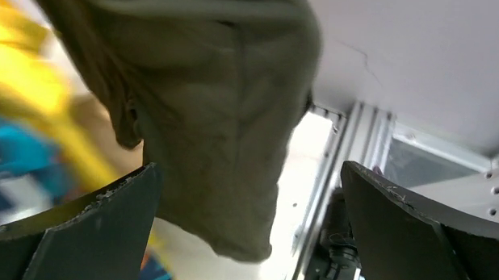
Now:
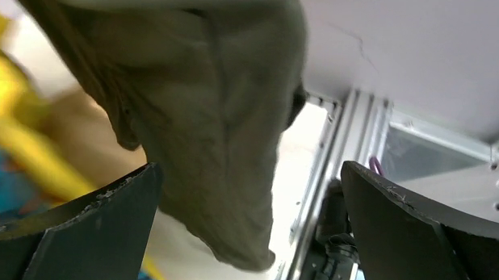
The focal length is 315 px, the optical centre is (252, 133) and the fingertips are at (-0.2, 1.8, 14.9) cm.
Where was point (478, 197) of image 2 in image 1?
[474, 203]
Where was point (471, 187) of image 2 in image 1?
[468, 194]
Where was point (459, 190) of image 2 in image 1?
[457, 197]
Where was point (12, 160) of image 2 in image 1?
[62, 153]
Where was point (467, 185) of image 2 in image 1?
[463, 191]
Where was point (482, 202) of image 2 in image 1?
[477, 207]
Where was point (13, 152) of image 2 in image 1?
[62, 147]
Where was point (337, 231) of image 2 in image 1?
[341, 233]
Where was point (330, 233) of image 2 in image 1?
[334, 237]
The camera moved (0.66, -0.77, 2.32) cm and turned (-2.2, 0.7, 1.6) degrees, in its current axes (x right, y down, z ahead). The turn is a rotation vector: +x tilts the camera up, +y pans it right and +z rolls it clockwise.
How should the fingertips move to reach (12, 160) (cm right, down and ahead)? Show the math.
In image 1: (62, 153)
Lens distortion: small
Without the rotation = (62, 153) rotated by (2.2, -0.7, -1.6) degrees = (58, 146)
Shift in x = 58 - 12 = 46 px
Pixels from centre = 58 - 252 = -194 px
Depth = (focal length * move right - pixels from centre * move ahead) / shift = (315 * 0.66 - (-194) * 2.32) / 46 = (207.9 - (-450.08)) / 46 = 657.98 / 46 = 14.3 cm
Right of the camera = (x - centre x) * depth / focal length = (12 - 252) * 14.3 / 315 = -10.9 cm
Down from the camera = (y - centre y) * depth / focal length = (160 - 133) * 14.3 / 315 = 1.2 cm
Offset = (right, down, depth) - fingertips = (-10.9, 1.2, 14.3) - (-0.2, 1.8, 14.9) = (-10.7, -0.6, -0.6) cm
Between the fingers? no
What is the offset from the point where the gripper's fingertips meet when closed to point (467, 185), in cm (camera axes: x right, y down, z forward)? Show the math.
In image 1: (463, 191)
Lens distortion: small
Without the rotation = (463, 191) rotated by (2.2, -0.7, -1.6) degrees = (458, 172)
Shift in y = 172 - 185 = -13 px
Pixels from centre = 172 - 133 = 39 px
Depth = (focal length * move down - pixels from centre * move ahead) / shift = (315 * (-0.77) - 39 * 2.32) / (-13) = (-242.55 - 90.48) / (-13) = -333.03 / (-13) = 25.6 cm
Right of the camera: about 17.7 cm
Down from the camera: about 4.3 cm
Offset = (right, down, depth) - fingertips = (17.7, 4.3, 25.6) - (-0.2, 1.8, 14.9) = (17.9, 2.5, 10.7) cm
Between the fingers? no
